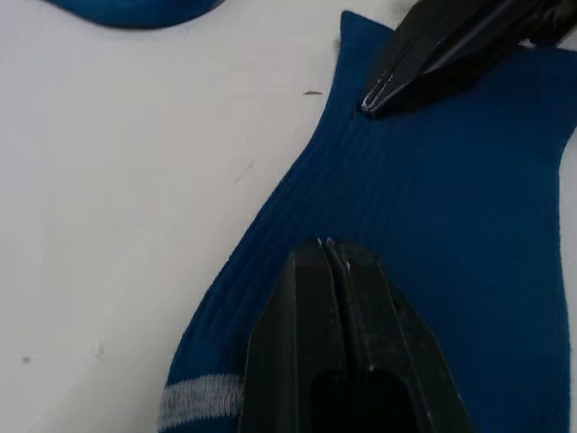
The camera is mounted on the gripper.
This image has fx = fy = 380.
Nearer to camera: pixel (x=156, y=22), or pixel (x=414, y=416)?
Pixel (x=414, y=416)

What's the camera depth reading for pixel (x=332, y=289)?
7.0 cm

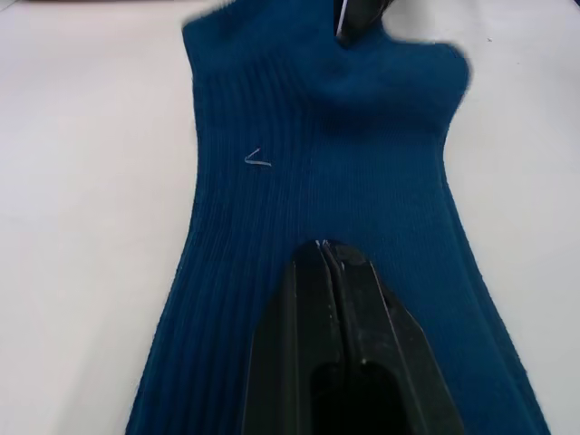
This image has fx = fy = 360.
Nearer to camera: pixel (x=256, y=335), or pixel (x=372, y=177)?
Pixel (x=256, y=335)

What's the camera depth reading for pixel (x=192, y=220)?
11.0 cm

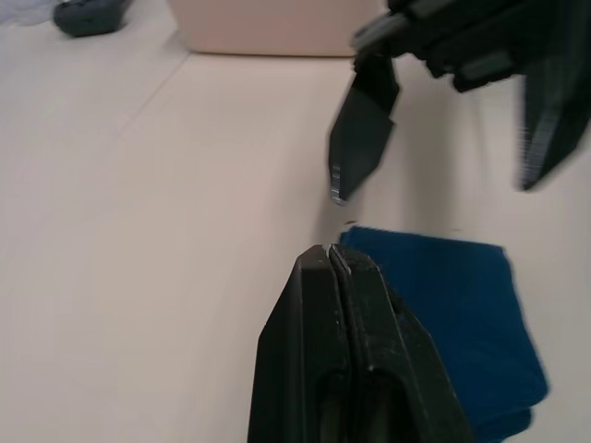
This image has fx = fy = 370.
Nearer to camera: pixel (x=366, y=365), or pixel (x=192, y=61)?
Pixel (x=366, y=365)

What's the camera depth reading for pixel (x=439, y=188)?
23.1 cm

